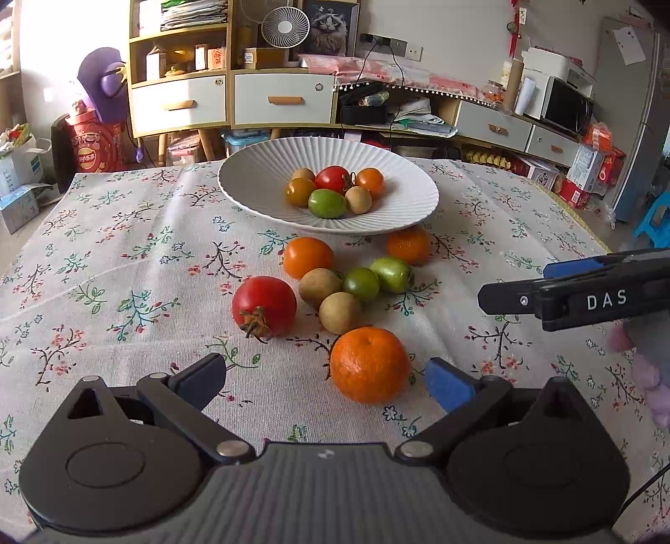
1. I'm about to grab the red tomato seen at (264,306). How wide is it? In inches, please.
~1.5 inches
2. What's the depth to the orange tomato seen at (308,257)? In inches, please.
~8.5 inches
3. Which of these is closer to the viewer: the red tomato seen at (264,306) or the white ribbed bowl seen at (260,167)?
the red tomato
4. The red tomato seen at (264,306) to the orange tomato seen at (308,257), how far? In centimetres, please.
~5.9 centimetres
